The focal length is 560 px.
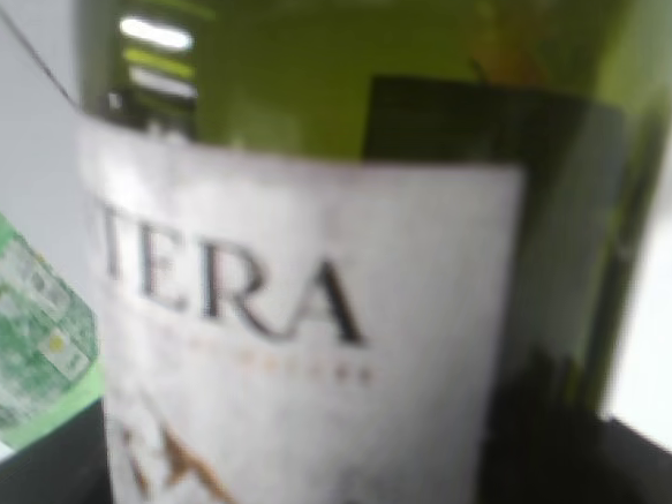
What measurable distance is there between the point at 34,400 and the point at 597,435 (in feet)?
0.805

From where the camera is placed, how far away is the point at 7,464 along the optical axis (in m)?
0.074

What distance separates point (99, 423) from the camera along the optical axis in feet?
0.273

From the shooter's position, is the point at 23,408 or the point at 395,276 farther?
the point at 23,408

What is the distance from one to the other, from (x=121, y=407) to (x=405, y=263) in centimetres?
4.0

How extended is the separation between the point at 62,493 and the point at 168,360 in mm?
21

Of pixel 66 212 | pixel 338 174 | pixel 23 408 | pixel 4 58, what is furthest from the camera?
pixel 66 212

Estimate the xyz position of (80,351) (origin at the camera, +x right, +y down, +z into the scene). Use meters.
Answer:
(-0.116, 0.045, 0.260)

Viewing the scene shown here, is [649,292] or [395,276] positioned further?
[649,292]

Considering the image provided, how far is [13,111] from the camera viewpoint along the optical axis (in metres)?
0.364

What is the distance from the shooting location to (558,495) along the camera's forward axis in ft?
0.243

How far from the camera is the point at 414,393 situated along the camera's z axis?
61mm

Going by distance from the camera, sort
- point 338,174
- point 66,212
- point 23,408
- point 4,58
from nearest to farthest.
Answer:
point 338,174
point 23,408
point 4,58
point 66,212

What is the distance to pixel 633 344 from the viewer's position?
10.08 inches

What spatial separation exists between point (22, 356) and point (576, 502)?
235 mm

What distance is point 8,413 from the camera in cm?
25.2

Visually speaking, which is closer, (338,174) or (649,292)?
(338,174)

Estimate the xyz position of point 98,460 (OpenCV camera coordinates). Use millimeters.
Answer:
(-31, 27, 74)

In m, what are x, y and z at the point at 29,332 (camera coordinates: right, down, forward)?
(-0.130, 0.034, 0.241)

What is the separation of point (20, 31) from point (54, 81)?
0.111 feet

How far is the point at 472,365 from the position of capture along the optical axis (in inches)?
2.47

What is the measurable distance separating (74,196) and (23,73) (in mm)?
90

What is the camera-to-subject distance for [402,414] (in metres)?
0.061
